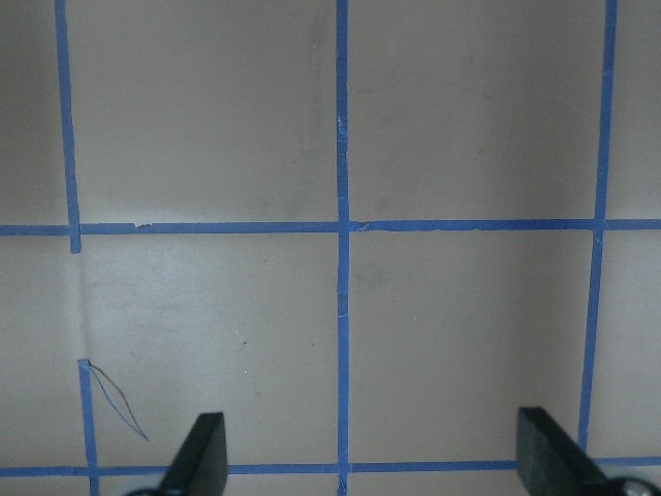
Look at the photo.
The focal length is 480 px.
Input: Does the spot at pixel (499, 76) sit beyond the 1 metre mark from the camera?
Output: No.
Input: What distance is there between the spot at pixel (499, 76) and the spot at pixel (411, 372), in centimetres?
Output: 28.3 centimetres.
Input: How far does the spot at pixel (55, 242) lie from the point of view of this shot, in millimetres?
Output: 439 millimetres.
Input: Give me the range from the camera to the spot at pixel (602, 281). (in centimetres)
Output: 45.4 centimetres.
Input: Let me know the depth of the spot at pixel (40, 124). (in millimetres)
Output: 424 millimetres.
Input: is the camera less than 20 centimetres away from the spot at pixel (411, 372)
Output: No.
